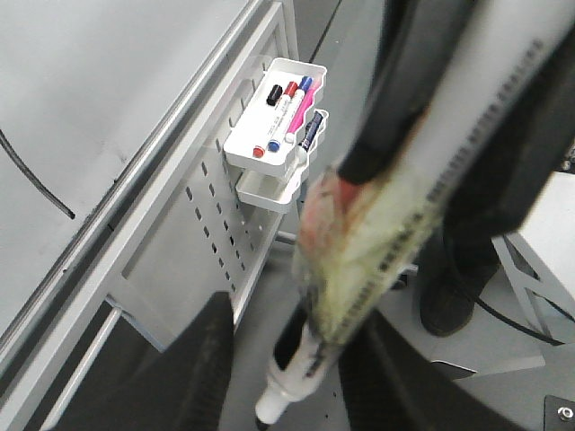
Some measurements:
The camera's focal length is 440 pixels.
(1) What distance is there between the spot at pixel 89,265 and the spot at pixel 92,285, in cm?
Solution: 2.0 centimeters
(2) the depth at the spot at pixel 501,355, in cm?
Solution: 105.7 centimeters
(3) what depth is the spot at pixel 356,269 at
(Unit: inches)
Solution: 3.4 inches
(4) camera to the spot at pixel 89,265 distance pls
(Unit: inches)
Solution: 14.6 inches
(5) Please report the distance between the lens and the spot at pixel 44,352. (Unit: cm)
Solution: 34.9 centimeters
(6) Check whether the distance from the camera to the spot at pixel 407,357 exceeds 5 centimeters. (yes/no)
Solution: yes
